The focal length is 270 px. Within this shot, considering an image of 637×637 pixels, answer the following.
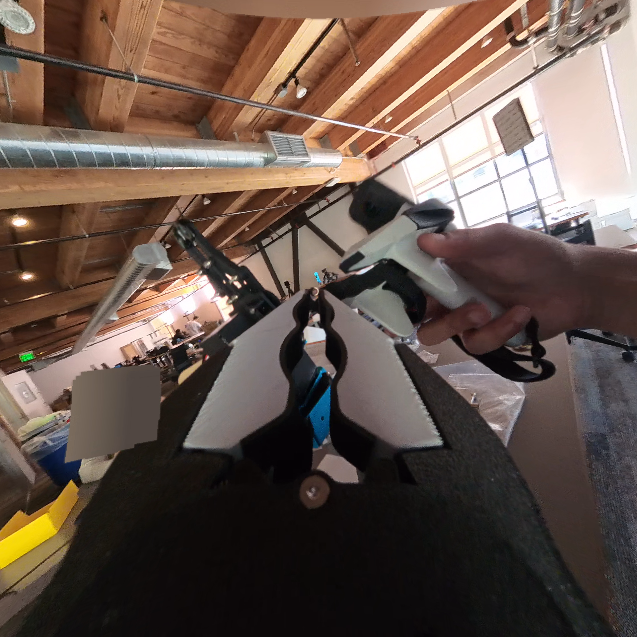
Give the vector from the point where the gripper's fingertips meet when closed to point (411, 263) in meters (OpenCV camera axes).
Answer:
(0.056, -0.019, 0.010)

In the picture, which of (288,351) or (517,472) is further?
(288,351)

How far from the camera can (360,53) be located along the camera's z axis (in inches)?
116.20

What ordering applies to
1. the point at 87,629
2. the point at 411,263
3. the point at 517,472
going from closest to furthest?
the point at 87,629 → the point at 517,472 → the point at 411,263

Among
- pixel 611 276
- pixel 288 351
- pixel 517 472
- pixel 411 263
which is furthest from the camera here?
pixel 611 276

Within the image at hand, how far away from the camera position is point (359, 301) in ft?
0.62

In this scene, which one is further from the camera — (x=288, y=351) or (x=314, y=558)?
(x=288, y=351)

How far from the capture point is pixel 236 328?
192mm

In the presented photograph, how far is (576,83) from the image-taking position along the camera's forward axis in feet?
13.07

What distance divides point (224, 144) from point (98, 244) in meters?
3.66

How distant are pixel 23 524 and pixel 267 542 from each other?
2019 millimetres

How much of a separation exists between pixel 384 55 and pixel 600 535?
158.28 inches

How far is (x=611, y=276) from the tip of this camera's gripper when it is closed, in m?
0.22

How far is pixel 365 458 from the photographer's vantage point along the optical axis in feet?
0.23

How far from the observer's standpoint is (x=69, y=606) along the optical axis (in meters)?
0.04

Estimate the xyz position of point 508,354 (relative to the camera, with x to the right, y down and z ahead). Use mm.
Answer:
(144, 27, 203)

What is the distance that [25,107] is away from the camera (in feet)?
5.92

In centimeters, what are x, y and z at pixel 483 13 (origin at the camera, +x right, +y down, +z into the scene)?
(190.7, -352.8, 309.4)

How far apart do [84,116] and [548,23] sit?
517.1cm

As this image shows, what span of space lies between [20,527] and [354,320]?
1.99m

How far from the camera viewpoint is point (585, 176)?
4.33m

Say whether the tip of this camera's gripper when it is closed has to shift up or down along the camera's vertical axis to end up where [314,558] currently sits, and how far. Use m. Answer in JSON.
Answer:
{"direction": "down", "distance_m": 0.053}

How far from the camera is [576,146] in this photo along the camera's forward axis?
13.962 feet

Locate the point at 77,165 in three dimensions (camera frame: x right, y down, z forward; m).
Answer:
(-1.782, -1.132, 1.976)

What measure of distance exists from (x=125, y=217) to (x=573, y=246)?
567.2 centimetres

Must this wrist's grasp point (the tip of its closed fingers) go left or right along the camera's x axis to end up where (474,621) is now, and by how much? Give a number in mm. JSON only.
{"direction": "right", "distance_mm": 22}

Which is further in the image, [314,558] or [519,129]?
[519,129]
